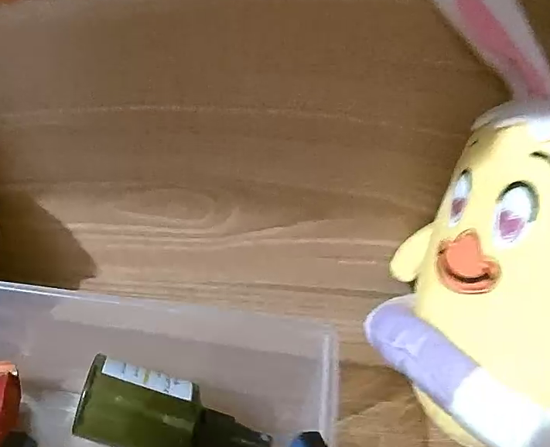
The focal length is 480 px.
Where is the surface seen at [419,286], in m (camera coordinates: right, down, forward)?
(0.080, 0.031, 0.254)

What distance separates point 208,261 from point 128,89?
0.437 ft

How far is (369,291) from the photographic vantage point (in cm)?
34.7

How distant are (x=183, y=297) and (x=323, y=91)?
18.2cm

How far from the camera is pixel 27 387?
236mm

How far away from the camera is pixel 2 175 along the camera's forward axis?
12.08 inches

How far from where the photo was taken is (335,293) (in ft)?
1.141

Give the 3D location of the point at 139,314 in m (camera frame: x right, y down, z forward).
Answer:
(-0.061, 0.041, 0.207)

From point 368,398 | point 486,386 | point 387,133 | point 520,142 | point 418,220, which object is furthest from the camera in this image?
point 418,220

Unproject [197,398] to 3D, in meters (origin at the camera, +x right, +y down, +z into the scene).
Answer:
(-0.033, 0.078, 0.201)

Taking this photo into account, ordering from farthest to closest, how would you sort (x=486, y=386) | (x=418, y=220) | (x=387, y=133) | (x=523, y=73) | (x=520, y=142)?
1. (x=418, y=220)
2. (x=387, y=133)
3. (x=523, y=73)
4. (x=520, y=142)
5. (x=486, y=386)

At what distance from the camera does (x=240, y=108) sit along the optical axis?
0.957 ft

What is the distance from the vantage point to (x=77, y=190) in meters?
0.315

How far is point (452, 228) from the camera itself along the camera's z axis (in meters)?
0.231

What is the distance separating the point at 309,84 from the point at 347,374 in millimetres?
176

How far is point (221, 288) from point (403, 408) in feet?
0.518

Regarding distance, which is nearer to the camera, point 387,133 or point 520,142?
point 520,142

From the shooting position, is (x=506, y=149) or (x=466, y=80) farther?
(x=466, y=80)

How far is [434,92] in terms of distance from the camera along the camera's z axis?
282mm

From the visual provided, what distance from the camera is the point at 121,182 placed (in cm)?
31.3

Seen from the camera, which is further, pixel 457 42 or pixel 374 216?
pixel 374 216

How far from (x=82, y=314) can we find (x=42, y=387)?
0.071 m

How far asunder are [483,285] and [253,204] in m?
0.167
